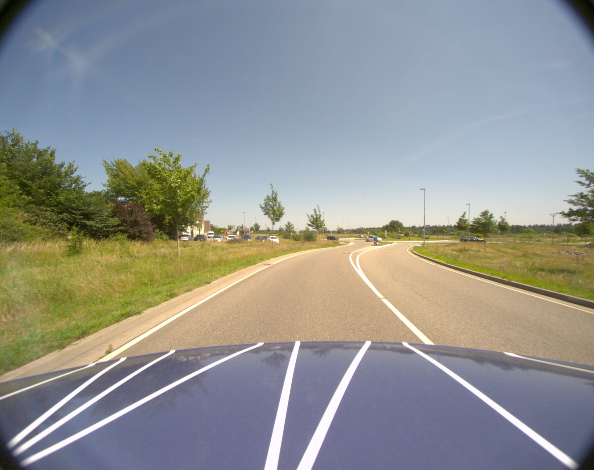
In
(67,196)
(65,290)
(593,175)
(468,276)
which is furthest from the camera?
(67,196)

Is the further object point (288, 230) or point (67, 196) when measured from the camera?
point (288, 230)

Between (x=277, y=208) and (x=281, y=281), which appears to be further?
(x=277, y=208)

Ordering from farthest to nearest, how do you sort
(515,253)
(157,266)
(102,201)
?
(515,253) > (102,201) > (157,266)

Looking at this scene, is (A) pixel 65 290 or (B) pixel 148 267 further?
(B) pixel 148 267

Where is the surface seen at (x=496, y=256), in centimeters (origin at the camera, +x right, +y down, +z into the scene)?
(1809, 175, 1905)

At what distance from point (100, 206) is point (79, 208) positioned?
2200 millimetres

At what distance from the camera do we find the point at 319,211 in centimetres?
3854

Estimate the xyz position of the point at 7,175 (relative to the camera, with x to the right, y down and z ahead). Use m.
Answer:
(-20.70, -4.38, 14.83)

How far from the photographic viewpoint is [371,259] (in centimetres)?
1558

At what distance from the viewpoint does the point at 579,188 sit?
433 inches

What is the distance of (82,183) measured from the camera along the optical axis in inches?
726

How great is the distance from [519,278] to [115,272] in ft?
47.5

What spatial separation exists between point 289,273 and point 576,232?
5182cm

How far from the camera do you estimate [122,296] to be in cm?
544

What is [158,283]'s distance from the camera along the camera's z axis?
269 inches

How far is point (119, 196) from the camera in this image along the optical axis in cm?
3055

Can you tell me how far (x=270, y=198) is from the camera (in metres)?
24.9

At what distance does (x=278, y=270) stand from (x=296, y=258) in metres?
5.49

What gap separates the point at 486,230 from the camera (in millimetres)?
21420

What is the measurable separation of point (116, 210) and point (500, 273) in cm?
3099

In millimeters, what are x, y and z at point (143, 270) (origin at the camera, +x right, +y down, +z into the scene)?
(-5204, 1110, 7013)

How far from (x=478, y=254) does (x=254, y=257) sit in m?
21.6
